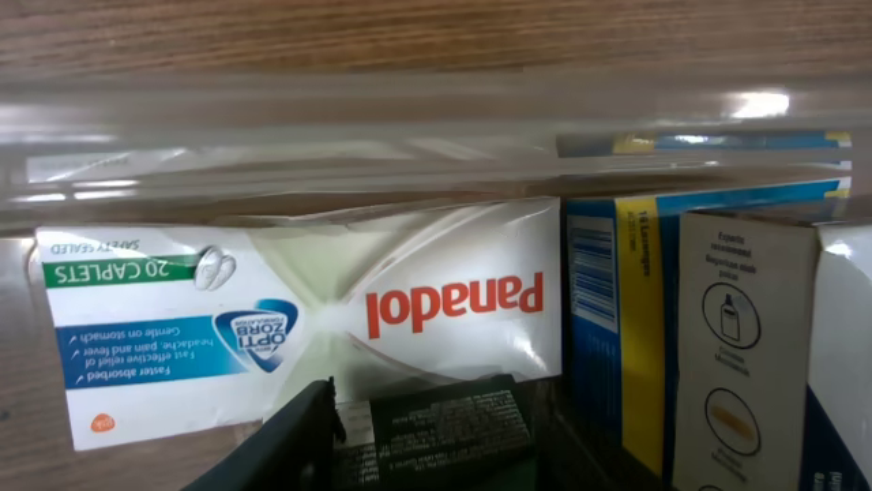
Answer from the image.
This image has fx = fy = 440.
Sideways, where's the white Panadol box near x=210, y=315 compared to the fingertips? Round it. Around 5 centimetres left.
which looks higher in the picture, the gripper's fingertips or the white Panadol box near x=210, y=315 In the picture, the white Panadol box near x=210, y=315 appears higher than the gripper's fingertips.
